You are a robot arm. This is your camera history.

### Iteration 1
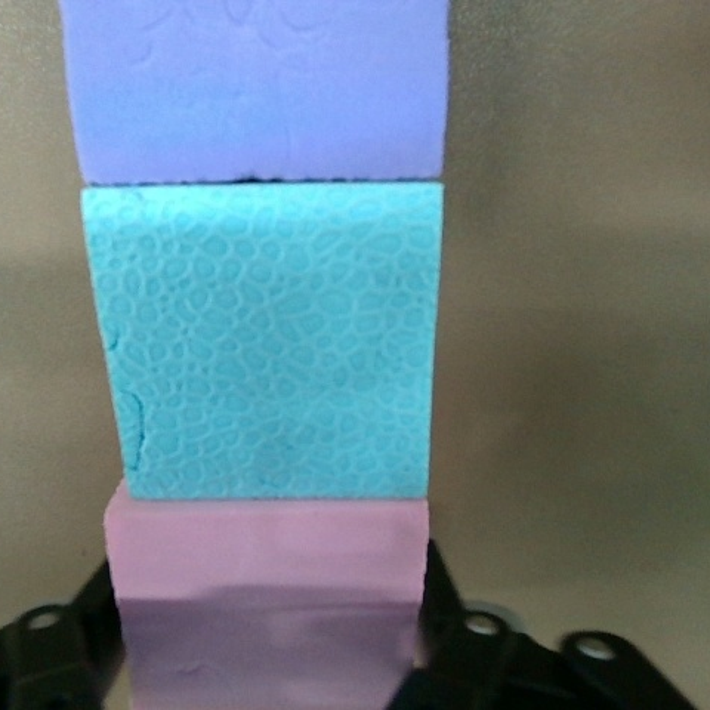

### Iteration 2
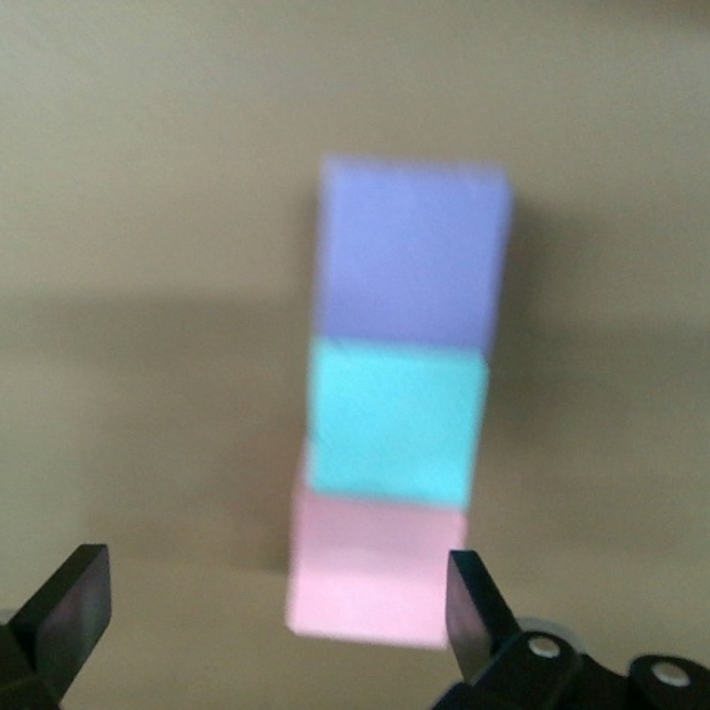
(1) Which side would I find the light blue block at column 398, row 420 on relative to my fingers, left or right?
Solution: right
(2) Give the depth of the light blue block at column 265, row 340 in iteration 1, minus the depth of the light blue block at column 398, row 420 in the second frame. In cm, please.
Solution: -10.4 cm
